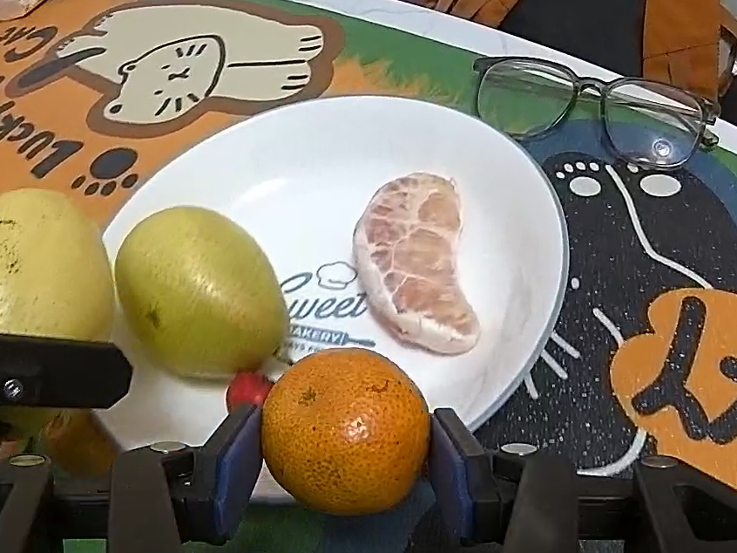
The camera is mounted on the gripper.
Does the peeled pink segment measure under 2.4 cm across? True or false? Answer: false
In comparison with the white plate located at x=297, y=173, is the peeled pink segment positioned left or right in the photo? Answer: right
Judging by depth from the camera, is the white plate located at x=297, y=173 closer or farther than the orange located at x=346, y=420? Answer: farther
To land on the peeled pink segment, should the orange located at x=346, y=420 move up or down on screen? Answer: up
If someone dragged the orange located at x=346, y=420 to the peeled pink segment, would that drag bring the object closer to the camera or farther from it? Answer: farther
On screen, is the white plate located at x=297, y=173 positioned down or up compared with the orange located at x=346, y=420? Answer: up
